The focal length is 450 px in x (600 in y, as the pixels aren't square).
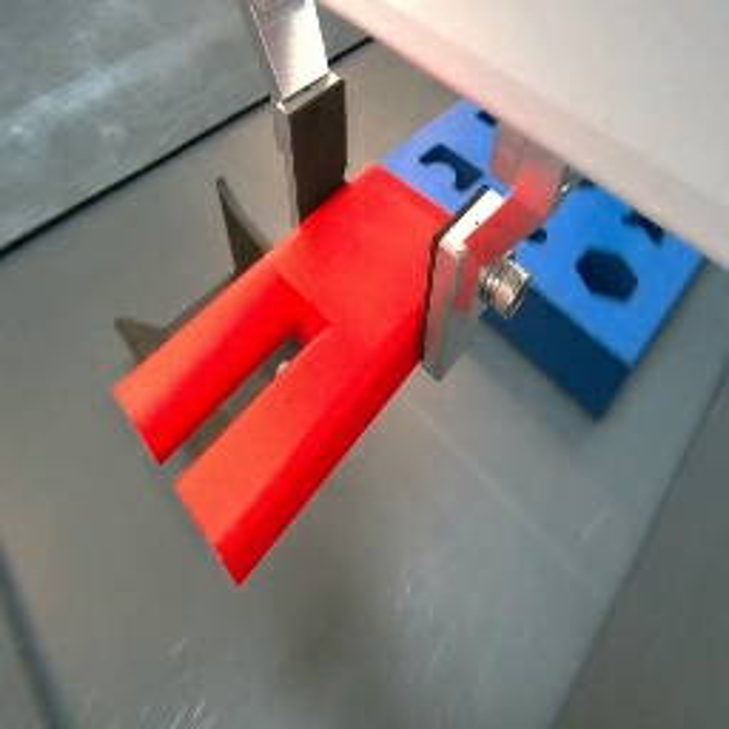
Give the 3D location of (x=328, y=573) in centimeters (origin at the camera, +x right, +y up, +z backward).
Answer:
(-1.6, -9.5, -26.7)

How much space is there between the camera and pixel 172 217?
1.402ft

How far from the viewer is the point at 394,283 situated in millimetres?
136

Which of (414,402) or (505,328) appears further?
(505,328)

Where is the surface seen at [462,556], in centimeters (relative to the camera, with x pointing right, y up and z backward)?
(6.5, -8.8, -27.1)

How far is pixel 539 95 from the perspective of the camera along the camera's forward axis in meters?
0.068

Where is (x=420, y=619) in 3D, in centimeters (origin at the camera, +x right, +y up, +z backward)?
(3.7, -11.0, -25.4)

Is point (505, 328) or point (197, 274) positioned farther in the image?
point (197, 274)

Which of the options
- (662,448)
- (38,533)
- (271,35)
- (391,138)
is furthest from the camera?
(391,138)

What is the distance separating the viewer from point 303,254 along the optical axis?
14.4cm

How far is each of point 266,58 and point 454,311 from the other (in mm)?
77

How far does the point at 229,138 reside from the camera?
49.2 centimetres

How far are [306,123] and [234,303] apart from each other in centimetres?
4.7

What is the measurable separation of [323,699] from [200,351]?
0.576 feet

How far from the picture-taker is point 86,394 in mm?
331

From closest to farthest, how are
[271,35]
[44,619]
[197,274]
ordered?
[271,35] < [44,619] < [197,274]

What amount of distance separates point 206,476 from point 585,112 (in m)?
0.095

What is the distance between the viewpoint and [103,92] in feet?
1.446

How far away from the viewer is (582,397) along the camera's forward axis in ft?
1.039

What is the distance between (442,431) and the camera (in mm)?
313

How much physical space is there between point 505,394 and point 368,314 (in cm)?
22.6

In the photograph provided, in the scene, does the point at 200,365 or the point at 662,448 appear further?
the point at 662,448

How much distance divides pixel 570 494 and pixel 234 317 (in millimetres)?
247
